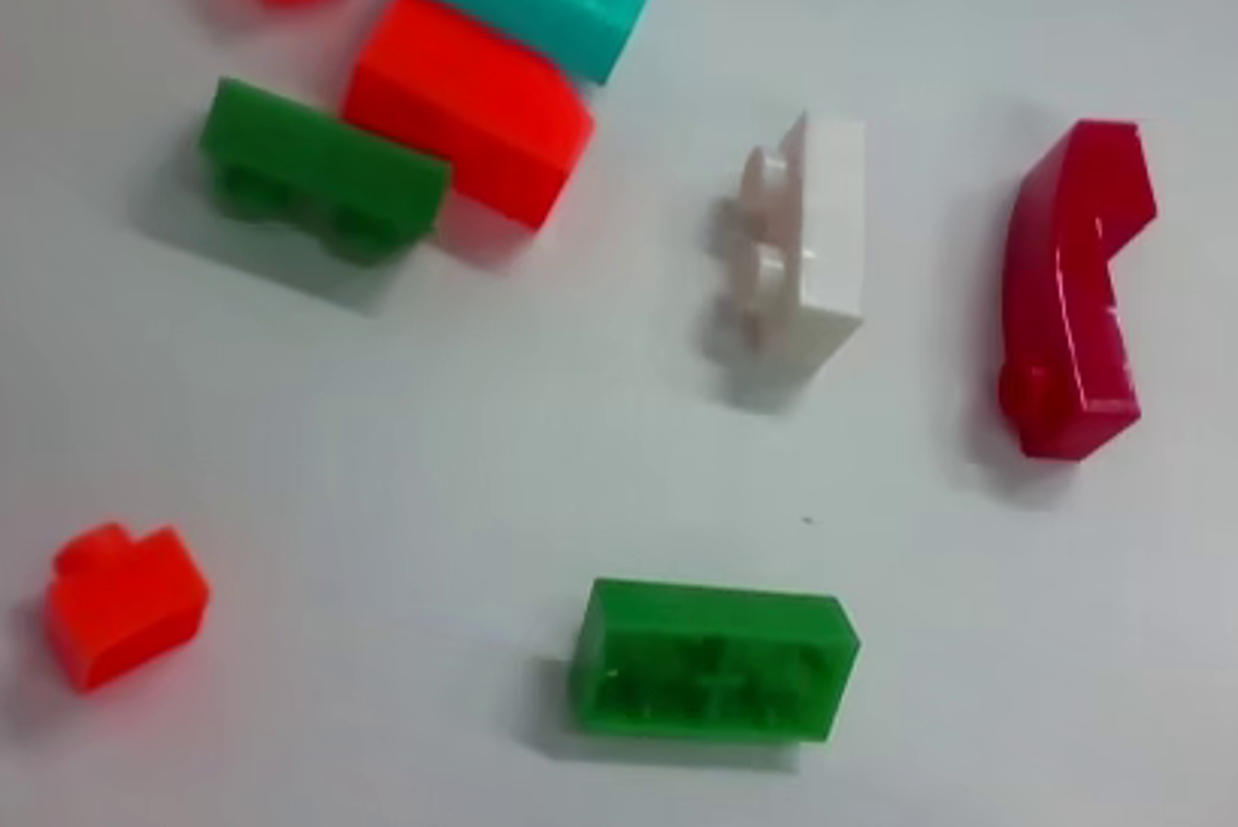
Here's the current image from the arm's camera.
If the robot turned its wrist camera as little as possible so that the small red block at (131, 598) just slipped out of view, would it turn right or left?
right
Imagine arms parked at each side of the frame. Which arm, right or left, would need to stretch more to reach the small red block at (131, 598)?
right
